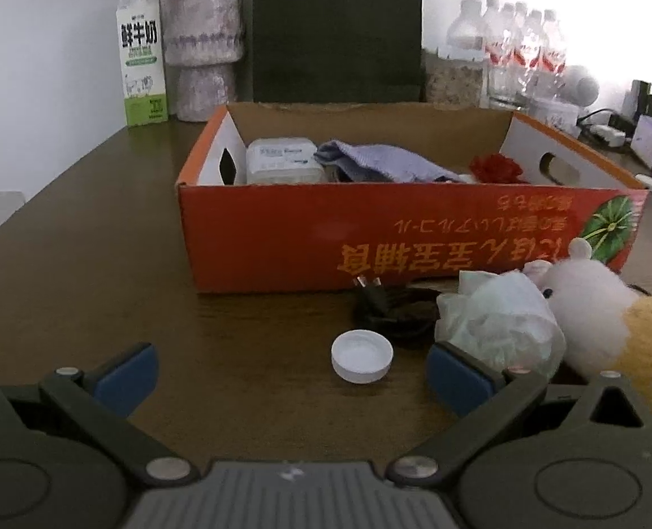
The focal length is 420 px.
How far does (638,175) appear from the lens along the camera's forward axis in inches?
18.54

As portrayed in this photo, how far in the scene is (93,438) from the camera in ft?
0.209

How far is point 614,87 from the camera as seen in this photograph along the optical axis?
69.5 cm

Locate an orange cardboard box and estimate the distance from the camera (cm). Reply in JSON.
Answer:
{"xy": [410, 239], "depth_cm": 24.2}

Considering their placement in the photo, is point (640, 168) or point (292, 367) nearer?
point (292, 367)

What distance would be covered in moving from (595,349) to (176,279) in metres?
0.250

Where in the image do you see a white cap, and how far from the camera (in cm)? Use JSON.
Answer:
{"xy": [362, 356], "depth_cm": 20.3}

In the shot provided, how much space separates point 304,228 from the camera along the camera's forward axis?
0.753 feet

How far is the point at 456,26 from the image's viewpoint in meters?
0.647

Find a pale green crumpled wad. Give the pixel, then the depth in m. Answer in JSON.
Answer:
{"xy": [495, 321], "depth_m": 0.162}

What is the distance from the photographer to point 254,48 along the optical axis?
56.4 cm

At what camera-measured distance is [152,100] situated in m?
0.613

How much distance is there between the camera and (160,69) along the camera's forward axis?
590 millimetres

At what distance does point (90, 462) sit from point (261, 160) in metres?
0.302

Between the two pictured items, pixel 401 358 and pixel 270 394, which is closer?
pixel 270 394

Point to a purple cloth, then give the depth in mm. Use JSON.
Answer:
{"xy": [382, 163], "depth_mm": 315}

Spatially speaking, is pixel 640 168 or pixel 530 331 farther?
pixel 640 168

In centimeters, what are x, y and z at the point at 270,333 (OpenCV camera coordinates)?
(-3.1, 3.8, 23.0)

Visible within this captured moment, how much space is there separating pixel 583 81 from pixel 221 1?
0.656 meters

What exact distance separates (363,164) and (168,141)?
1.174 feet

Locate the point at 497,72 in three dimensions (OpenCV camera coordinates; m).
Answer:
(0.298, -0.320, 0.624)

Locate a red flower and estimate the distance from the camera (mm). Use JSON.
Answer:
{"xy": [495, 169], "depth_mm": 378}

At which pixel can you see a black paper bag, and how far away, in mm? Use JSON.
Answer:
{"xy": [337, 11], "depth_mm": 538}
